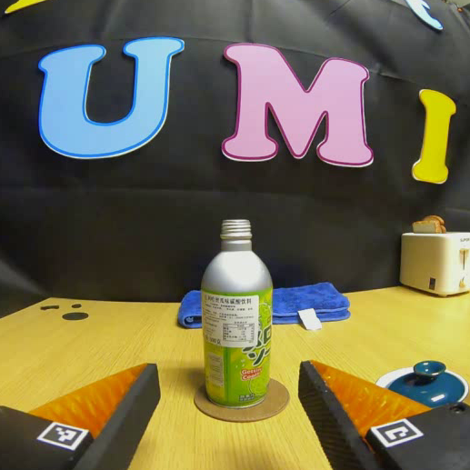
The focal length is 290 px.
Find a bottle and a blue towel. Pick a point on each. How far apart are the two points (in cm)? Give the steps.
Bottle: pixel (237, 279), depth ≈ 23.9 cm
Blue towel: pixel (318, 297), depth ≈ 56.9 cm
Offset in the image plane ≈ 21.3 cm
Depth offset = 56.9 − 23.9 = 33.0 cm
Straight-line distance = √(offset in the image plane² + depth offset²) = √(21.3² + 33.0²) = 39.3 cm
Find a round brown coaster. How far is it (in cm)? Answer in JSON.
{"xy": [274, 404], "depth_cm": 24.3}
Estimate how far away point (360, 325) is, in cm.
44.6
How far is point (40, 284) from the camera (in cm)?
54.5
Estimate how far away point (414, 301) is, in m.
0.563
